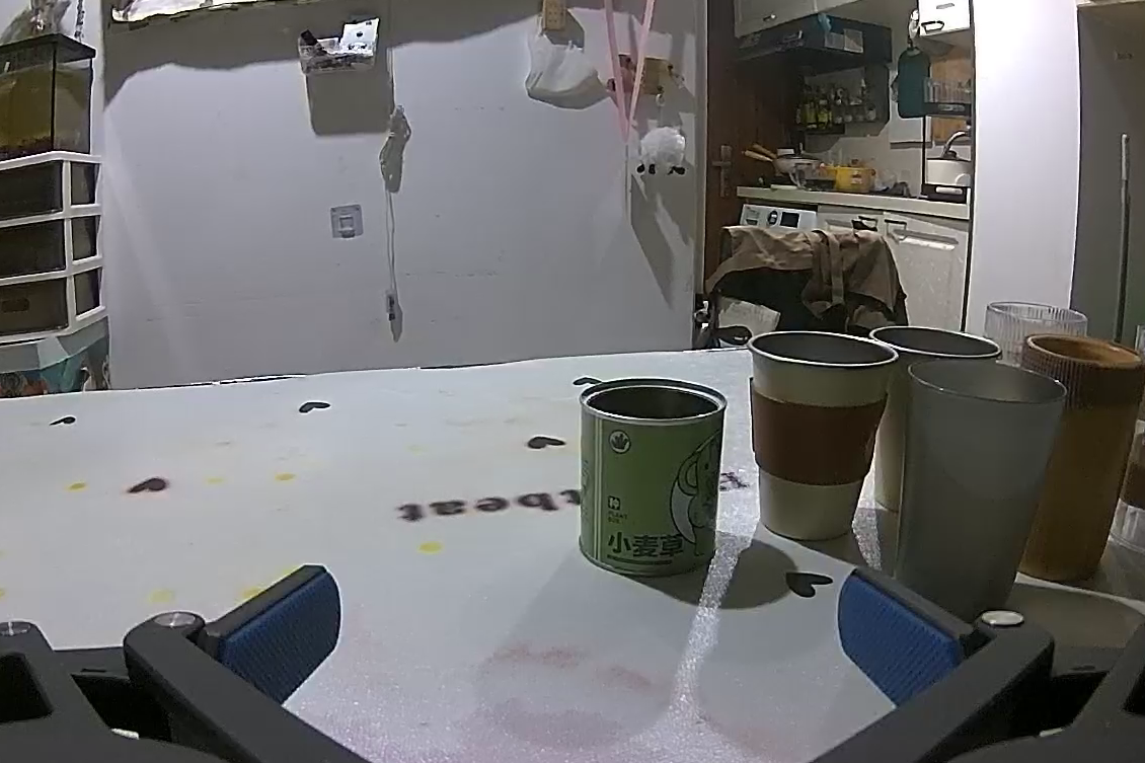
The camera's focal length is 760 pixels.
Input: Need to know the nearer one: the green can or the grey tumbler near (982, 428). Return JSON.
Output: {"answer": "grey tumbler"}
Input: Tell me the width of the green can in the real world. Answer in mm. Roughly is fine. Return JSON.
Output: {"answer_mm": 66}
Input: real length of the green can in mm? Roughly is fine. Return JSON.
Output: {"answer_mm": 103}
